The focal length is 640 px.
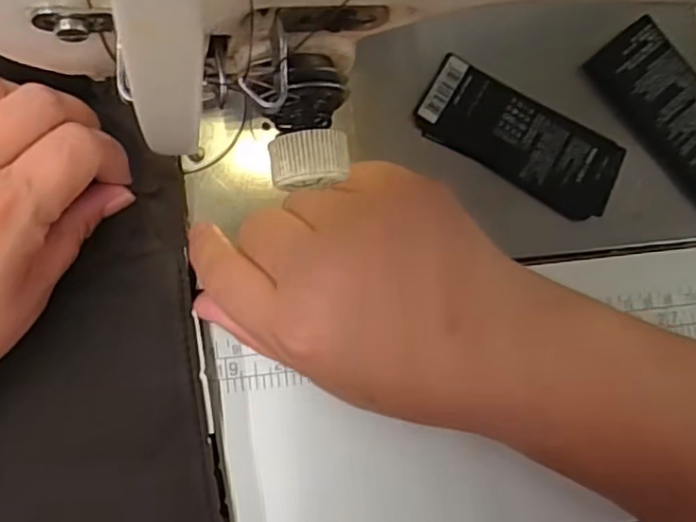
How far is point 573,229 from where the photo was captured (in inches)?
12.20

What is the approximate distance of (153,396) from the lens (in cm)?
25.2

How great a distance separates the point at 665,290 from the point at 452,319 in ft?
0.493

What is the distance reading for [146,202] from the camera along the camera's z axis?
0.850 feet

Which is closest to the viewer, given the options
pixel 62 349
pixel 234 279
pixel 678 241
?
pixel 234 279

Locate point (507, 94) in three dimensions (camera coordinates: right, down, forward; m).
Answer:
(0.072, -0.077, 0.307)

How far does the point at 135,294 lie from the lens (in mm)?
257

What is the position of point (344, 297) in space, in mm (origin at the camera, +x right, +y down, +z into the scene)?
(-2, 11, 201)

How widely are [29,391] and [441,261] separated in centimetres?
16.9

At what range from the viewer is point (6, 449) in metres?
0.240

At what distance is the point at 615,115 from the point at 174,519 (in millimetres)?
266

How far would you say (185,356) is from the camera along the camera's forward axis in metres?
0.254

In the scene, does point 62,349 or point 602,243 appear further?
point 602,243

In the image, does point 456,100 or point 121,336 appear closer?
point 121,336

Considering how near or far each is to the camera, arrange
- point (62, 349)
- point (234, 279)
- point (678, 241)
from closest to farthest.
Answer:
point (234, 279)
point (62, 349)
point (678, 241)

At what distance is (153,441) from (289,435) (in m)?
0.057

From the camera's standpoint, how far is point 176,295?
0.846 feet

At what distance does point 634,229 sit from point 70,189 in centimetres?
24.8

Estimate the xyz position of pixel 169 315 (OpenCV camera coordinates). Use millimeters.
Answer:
(-74, 22, 256)

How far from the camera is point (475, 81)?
0.998 feet

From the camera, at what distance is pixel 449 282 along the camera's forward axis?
0.215 m
